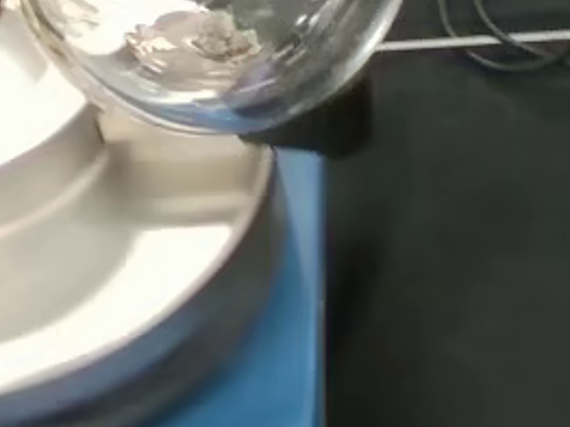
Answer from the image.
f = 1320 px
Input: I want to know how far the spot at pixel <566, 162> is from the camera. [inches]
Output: From the viewpoint of this photo, the spot at pixel <566, 162> is 16.8 inches away.
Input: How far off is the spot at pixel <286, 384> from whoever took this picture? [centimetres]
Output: The estimated depth of the spot at pixel <286, 384> from the camera is 30.1 centimetres.
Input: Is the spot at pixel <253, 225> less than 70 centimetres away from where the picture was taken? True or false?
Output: True
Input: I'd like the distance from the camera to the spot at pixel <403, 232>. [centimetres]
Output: Looking through the camera, the spot at pixel <403, 232> is about 41.0 centimetres away.
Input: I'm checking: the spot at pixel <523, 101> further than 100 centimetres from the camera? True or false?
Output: False
